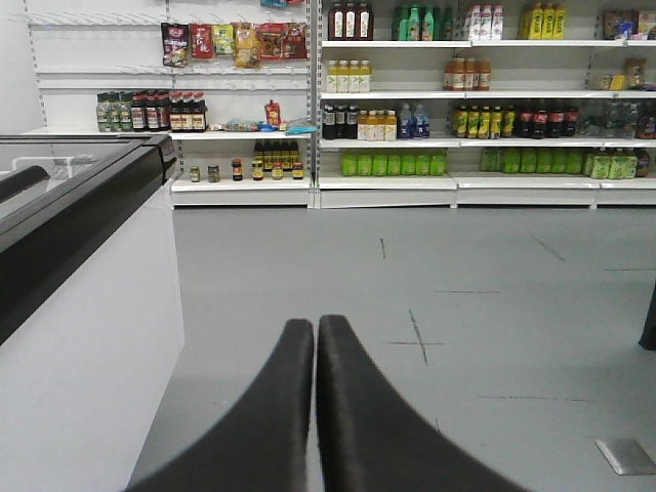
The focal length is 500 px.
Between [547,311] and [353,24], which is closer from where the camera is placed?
[547,311]

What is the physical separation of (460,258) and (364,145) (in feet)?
3.400

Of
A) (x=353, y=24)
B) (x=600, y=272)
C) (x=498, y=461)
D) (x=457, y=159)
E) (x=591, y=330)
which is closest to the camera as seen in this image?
(x=498, y=461)

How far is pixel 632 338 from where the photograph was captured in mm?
1817

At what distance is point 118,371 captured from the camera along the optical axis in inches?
30.92

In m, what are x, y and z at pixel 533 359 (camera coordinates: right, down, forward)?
(0.725, 0.447, 1.699)

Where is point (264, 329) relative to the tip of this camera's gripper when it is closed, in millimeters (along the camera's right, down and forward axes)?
(-187, 356, 1748)

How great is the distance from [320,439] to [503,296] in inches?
84.72

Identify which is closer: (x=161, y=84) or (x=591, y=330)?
(x=591, y=330)

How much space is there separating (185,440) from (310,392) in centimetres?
140.8

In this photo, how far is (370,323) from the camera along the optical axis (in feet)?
6.266

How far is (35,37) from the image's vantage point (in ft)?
10.462

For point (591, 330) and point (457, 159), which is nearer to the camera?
point (591, 330)

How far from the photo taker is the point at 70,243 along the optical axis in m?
0.603

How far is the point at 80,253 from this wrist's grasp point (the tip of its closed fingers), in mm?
584

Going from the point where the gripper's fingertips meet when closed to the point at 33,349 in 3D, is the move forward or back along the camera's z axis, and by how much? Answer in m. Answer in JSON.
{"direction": "forward", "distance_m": 0.421}

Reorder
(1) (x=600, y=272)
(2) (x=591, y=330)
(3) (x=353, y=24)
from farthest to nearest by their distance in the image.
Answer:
(3) (x=353, y=24), (1) (x=600, y=272), (2) (x=591, y=330)

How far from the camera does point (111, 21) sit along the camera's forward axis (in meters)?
3.154

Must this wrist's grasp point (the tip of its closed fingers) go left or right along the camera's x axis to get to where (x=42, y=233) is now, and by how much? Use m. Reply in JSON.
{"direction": "left", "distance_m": 0.289}

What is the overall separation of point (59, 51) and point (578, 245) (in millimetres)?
3265

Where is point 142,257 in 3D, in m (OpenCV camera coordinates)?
(-0.310, 0.059, 0.912)

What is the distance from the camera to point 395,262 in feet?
7.967

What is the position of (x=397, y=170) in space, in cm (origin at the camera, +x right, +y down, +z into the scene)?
(53.8, -36.0, 334.2)

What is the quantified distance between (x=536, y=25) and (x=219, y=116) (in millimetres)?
2038

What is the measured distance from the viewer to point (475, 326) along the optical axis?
1.893 m

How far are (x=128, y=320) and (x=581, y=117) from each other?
3.381 metres

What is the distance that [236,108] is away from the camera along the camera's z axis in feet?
11.135
